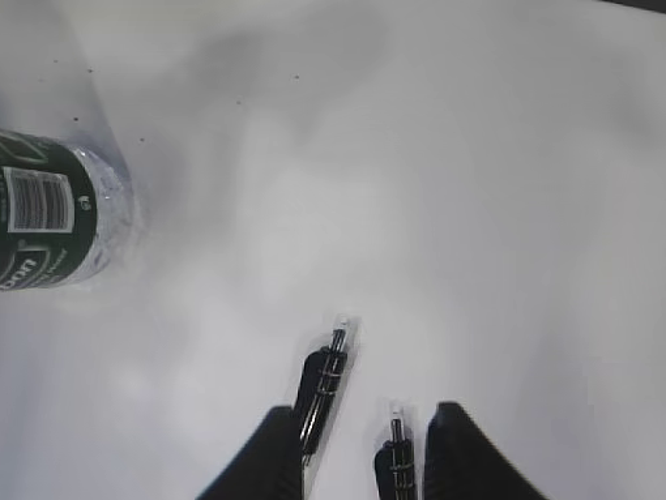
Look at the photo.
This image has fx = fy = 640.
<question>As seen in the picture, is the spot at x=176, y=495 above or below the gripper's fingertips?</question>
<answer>The spot at x=176, y=495 appears below the gripper's fingertips in the picture.</answer>
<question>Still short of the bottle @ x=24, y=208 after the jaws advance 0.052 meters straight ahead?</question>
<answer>yep</answer>
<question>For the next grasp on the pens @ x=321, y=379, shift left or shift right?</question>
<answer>Confirmed: left.</answer>
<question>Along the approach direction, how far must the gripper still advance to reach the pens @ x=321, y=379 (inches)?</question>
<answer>Something like 4.6 inches.</answer>
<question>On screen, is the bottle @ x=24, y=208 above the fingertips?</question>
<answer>Yep.</answer>
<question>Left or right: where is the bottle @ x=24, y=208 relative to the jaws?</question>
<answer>My answer: left.</answer>
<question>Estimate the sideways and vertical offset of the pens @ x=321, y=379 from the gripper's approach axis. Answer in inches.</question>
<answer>Go 0.5 inches left and 2.5 inches down.</answer>
